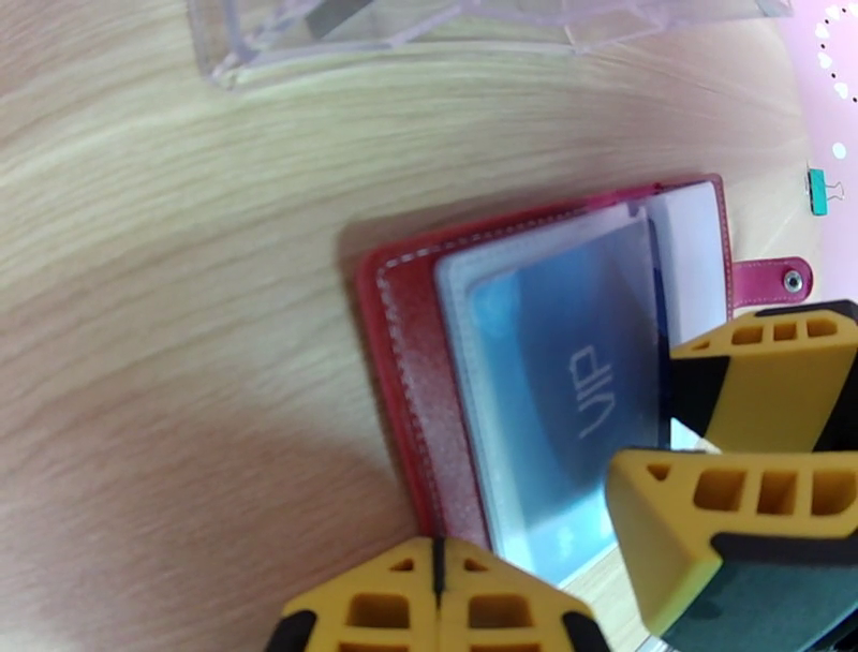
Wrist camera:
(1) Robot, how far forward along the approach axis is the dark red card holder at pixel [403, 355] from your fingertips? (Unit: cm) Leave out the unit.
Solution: 0.9
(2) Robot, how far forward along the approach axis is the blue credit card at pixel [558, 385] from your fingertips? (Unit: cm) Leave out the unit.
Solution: 1.8
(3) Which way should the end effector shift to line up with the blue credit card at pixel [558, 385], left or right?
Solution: right
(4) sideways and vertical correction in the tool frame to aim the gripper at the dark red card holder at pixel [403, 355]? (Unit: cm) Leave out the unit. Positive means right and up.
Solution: [-0.7, 4.6]
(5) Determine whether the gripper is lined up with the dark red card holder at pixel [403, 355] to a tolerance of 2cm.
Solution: No.
